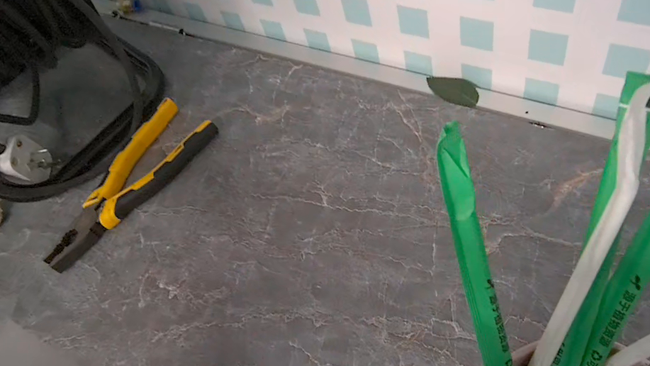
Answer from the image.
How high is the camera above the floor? The camera is at 32.9 cm.
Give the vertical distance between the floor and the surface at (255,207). Its height is 0.0 cm.
